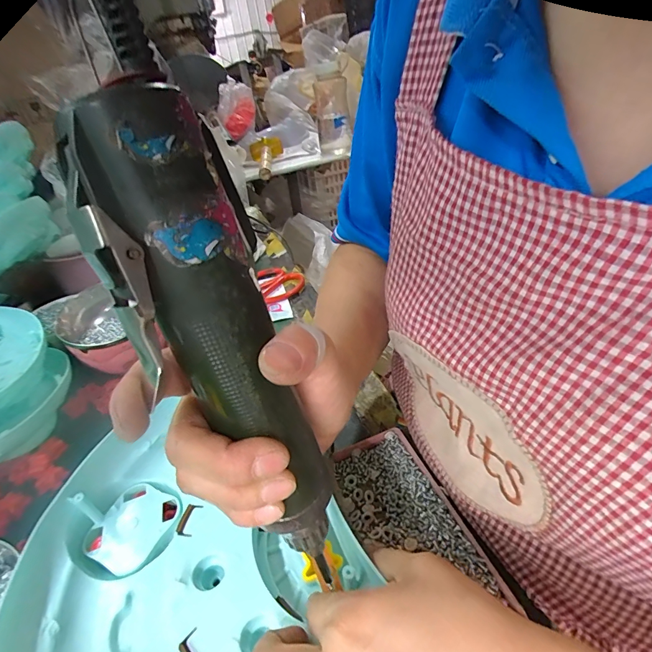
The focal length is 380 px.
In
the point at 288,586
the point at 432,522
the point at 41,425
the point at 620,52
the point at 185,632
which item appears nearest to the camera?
the point at 620,52

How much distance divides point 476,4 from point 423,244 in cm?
9.6

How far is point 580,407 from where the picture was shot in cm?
13.9

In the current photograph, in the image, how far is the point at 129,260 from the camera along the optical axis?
11.8 centimetres

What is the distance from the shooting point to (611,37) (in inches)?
5.17

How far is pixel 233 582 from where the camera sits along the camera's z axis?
9.19 inches

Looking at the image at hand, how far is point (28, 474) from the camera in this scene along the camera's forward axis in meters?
0.36

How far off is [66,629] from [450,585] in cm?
22.2

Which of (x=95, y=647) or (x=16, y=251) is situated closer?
(x=95, y=647)

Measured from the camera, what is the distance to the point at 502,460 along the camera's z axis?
0.19 meters

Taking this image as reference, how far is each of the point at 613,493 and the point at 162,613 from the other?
0.815ft

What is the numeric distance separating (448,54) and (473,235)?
0.09 metres

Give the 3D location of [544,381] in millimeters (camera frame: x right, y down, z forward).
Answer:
(85, 22, 148)

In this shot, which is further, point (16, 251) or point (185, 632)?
point (16, 251)

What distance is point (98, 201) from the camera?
0.371 ft

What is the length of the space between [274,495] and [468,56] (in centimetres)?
19.2

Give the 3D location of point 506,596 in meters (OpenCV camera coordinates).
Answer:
(0.113, 0.170, 0.238)

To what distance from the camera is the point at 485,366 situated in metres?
0.17

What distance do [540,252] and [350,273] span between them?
0.588 ft

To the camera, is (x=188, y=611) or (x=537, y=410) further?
(x=188, y=611)

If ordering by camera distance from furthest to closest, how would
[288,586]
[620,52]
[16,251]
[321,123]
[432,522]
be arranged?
[321,123], [16,251], [432,522], [288,586], [620,52]

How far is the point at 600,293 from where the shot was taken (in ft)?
0.44

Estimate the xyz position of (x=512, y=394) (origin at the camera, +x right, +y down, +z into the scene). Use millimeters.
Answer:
(80, 29, 163)
